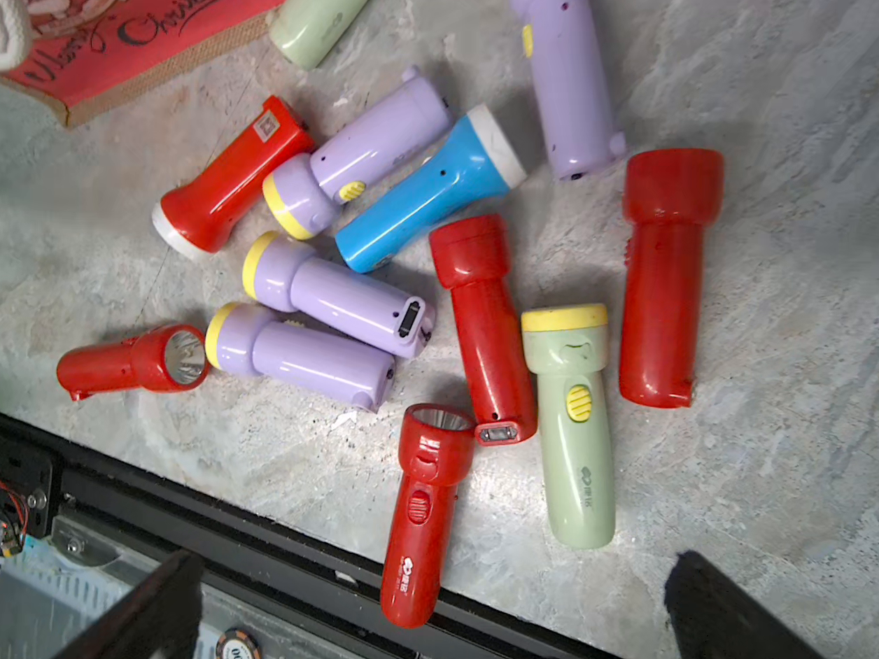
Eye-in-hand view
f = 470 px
Q1. If the picture were gradually cropped from its left side, which of the pale green flashlight at pixel (563, 332) or the lilac flashlight at pixel (293, 280) would survive longer?
(A) the lilac flashlight (B) the pale green flashlight
A1. B

Q2. Sweeping upward from the bottom border of the picture, would the pale green flashlight at pixel (563, 332) be reached before the red flashlight at pixel (675, 181)?
(A) yes (B) no
A2. A

Q3. In a mirror-image copy of this picture, where would the pale green flashlight at pixel (563, 332) be relative to the lilac flashlight at pixel (293, 280): left or right?
(A) right (B) left
A3. B

Q4. Reading the picture as a north-up map, is the red flashlight at pixel (675, 181) further north than the pale green flashlight at pixel (563, 332)?
(A) yes (B) no
A4. A

Q5. If the robot shifts sideways to the camera's right, does it go toward or away from the red flashlight at pixel (675, 181)?
(A) toward (B) away from
A5. A

